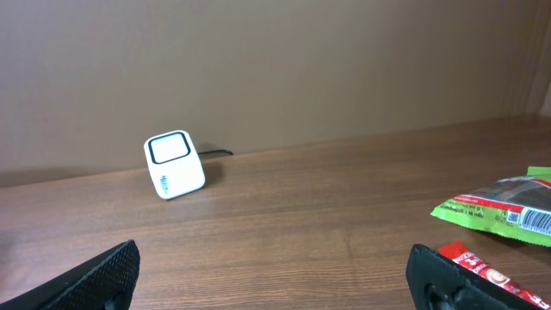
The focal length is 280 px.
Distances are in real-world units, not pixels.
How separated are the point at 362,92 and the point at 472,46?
0.225m

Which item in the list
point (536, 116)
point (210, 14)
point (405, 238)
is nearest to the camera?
point (405, 238)

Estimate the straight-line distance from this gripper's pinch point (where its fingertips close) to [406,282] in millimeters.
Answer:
255

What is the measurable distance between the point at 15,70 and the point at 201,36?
1.295 ft

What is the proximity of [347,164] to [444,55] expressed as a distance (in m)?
0.297

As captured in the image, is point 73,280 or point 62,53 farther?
point 62,53

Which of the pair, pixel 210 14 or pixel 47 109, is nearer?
pixel 210 14

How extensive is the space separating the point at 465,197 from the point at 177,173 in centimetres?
44.2

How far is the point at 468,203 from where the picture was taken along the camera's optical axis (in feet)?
1.109

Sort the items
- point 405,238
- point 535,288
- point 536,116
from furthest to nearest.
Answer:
point 536,116 → point 405,238 → point 535,288

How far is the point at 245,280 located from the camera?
1.055 ft

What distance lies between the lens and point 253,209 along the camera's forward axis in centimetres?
44.4

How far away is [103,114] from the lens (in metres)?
0.610

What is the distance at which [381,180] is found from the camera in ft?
1.514

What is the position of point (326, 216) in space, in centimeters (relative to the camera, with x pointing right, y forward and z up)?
(7.7, 40.2, -9.0)

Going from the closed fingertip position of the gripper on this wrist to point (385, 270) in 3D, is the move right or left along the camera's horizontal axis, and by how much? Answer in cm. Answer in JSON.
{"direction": "right", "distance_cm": 12.3}

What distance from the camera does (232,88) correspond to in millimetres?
585

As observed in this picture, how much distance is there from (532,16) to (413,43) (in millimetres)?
217

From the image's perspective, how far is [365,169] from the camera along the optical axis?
1.643ft

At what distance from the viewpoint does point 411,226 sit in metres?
0.357

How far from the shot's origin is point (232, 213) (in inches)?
17.35

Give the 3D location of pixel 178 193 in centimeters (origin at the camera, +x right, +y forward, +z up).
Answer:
(-17.4, 51.4, -7.3)

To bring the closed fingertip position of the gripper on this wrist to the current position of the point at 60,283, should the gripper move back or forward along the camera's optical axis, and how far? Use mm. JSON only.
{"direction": "back", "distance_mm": 31}

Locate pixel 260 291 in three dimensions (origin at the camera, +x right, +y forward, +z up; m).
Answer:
(-0.014, 0.304, -0.150)

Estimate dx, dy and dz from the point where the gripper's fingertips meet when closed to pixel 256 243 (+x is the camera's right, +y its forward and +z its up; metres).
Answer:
(-0.022, 0.279, -0.085)

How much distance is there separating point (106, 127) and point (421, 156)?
659 mm

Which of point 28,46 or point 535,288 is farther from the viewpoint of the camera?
point 28,46
